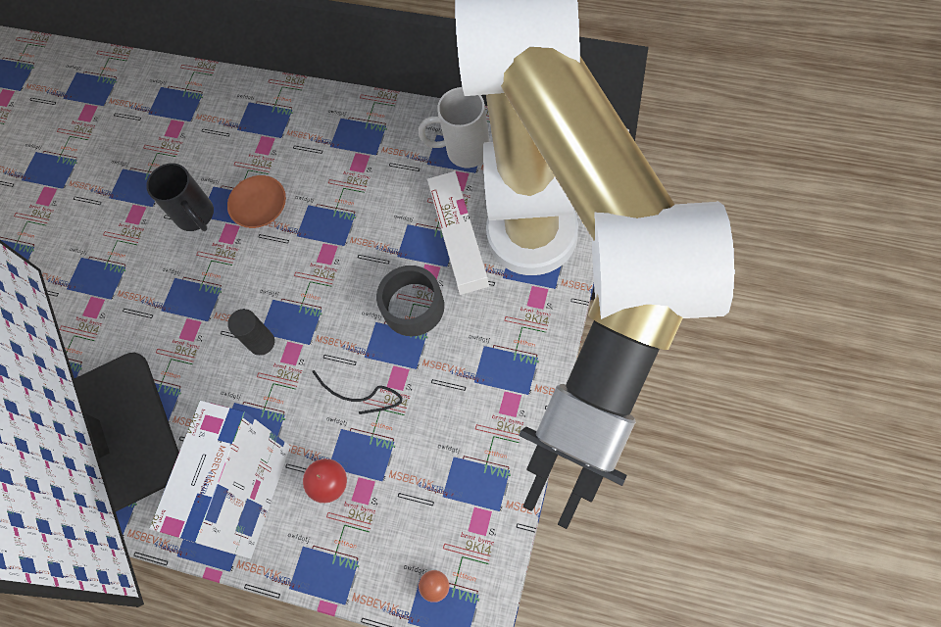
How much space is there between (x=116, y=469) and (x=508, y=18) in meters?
0.852

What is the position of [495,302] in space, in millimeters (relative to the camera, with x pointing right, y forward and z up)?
(37, 1257, 17)

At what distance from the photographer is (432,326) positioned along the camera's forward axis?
4.084ft

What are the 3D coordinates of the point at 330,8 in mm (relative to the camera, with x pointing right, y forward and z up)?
(-210, 1270, 460)

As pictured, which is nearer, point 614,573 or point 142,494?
point 142,494

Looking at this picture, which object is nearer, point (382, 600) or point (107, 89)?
point (382, 600)

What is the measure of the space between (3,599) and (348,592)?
3.966 feet

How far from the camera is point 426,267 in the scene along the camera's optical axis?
1289 mm

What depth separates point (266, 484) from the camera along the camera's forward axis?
3.763ft

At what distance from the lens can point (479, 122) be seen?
1.255 metres

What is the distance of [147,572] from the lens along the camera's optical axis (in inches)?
74.26

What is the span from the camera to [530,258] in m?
1.239

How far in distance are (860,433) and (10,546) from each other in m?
1.650

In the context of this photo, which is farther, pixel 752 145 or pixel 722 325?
pixel 752 145

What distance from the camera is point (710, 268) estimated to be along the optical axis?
72.4cm

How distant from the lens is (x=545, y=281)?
1.261 metres

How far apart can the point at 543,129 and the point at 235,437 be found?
53.2 centimetres
